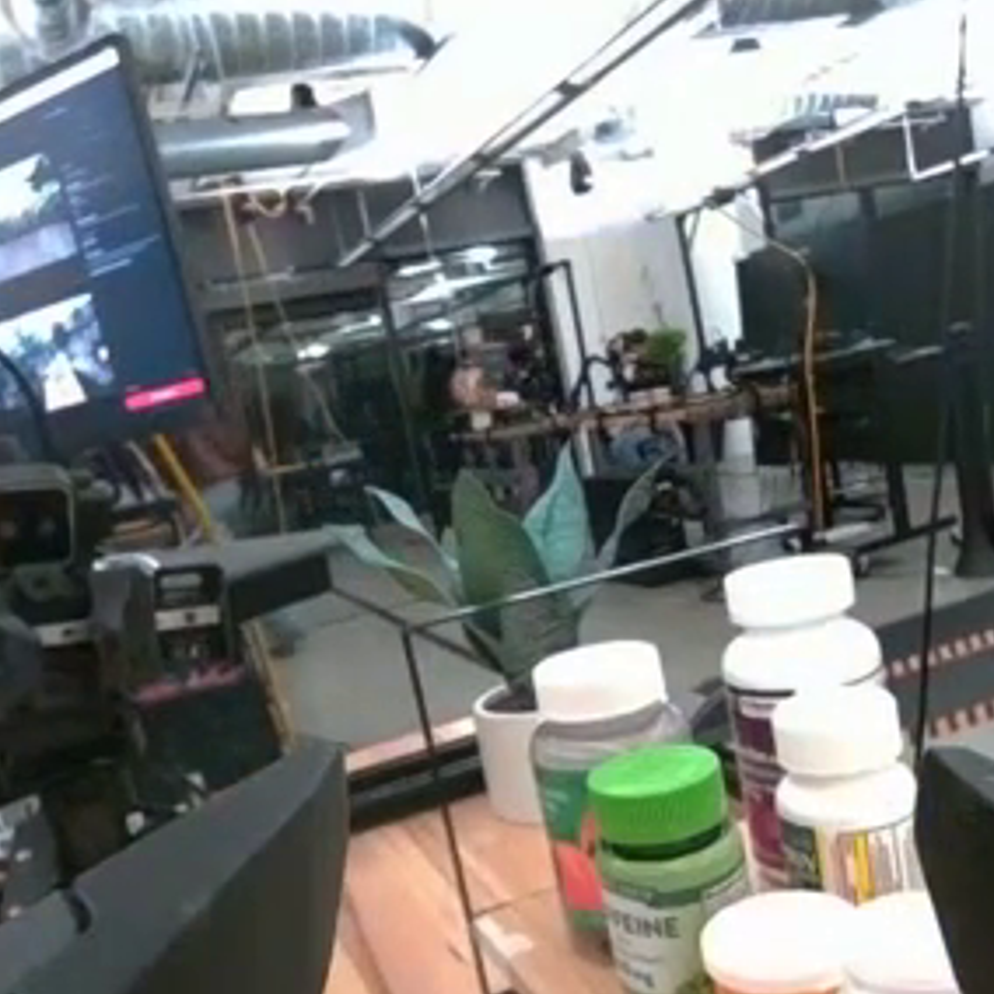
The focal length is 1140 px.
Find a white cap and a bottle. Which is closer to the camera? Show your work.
White cap: at (799, 589), depth ≈ 44.9 cm
Bottle: at (673, 866), depth ≈ 35.3 cm
Compare the depths: 35.3 < 44.9
Answer: bottle
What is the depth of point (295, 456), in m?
5.077
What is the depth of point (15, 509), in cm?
56.2
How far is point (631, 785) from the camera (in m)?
0.360
